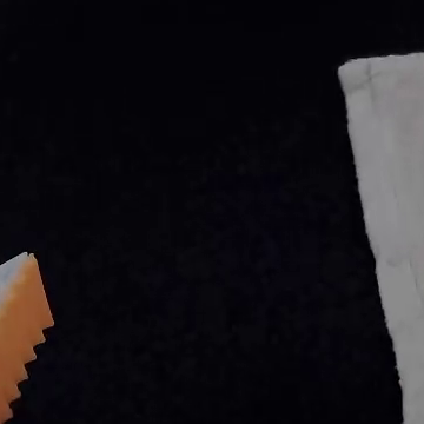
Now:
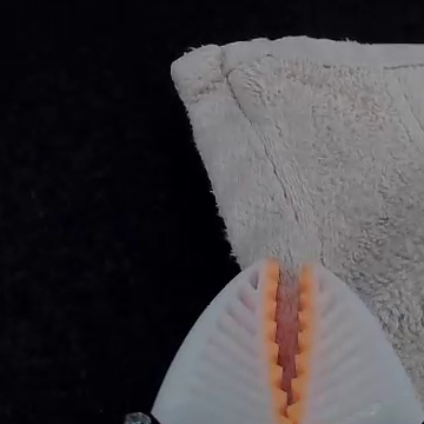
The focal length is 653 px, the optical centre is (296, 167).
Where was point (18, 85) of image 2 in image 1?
[229, 83]
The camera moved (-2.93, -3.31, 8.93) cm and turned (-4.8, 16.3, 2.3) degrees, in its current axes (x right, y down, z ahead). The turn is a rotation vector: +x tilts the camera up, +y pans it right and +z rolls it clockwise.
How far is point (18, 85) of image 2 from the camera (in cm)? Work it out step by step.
In image 1: (229, 83)
Lens distortion: too large to triangulate
Depth by eye ~ 16.7 cm
